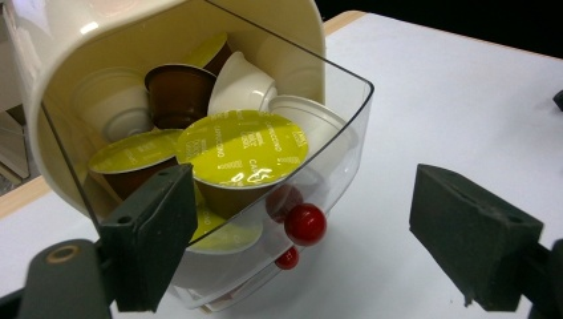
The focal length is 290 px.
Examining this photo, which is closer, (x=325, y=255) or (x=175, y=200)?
(x=175, y=200)

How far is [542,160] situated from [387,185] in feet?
0.484

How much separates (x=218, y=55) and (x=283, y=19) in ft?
0.190

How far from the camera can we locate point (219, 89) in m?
0.172

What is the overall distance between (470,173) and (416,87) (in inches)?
5.76

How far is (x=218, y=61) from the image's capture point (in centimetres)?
18.7

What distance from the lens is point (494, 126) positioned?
12.13 inches

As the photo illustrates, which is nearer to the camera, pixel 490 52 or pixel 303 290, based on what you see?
pixel 303 290

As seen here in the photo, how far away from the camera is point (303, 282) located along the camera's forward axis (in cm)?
23.2

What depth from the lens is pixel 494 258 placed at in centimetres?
6.4

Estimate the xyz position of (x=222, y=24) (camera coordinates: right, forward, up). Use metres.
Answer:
(-0.038, 0.186, 0.088)

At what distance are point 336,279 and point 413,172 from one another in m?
0.134

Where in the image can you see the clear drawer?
[345,133]

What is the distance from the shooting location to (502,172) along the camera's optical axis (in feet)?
0.886

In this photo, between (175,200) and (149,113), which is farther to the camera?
(149,113)

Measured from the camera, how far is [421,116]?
0.336 metres

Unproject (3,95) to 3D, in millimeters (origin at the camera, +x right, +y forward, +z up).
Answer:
(-1165, 1200, 271)

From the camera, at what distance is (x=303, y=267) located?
239mm
